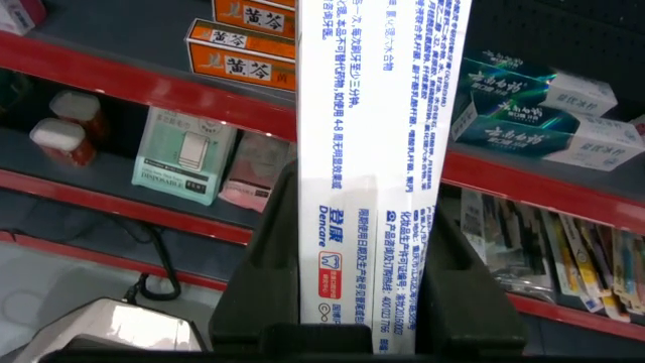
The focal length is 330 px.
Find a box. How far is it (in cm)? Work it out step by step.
Location: (240, 54)
Endpoints: (237, 80), (246, 30)
Span in pixels = sqrt((246 - 237)**2 + (80 - 30)**2) = 51 px
Physical span ~ 5.2 cm
Distance from the camera = focal length * physical span / span in pixels = 330 * 5.2 / 51 = 33.6 cm
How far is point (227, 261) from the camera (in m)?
1.07
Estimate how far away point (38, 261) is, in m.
1.08
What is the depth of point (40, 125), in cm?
68.5
